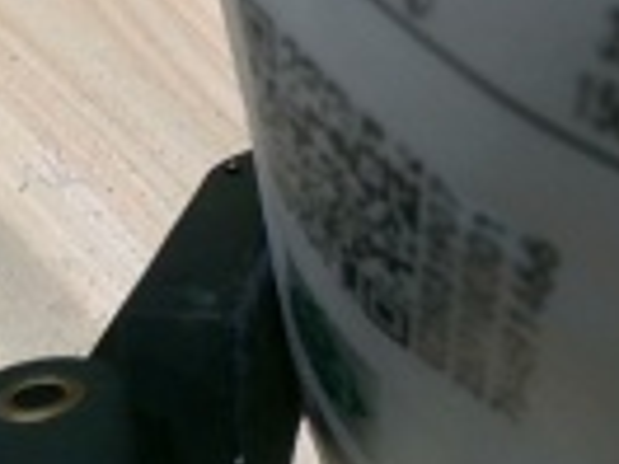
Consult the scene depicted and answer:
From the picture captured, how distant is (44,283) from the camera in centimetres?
25.5

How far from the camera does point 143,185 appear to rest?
0.279 meters

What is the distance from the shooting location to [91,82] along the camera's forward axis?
11.66 inches

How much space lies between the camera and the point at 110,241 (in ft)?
0.872

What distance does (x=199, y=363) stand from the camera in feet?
0.267

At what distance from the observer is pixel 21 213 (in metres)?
0.265

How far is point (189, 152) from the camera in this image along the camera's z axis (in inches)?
11.37

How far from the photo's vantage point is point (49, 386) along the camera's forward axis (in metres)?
0.080
